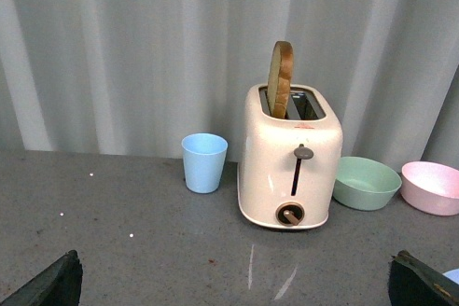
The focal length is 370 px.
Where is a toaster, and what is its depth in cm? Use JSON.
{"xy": [290, 153], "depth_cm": 48.1}
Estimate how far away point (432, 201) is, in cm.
60.0
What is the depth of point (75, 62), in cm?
68.3
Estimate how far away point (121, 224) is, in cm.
56.2
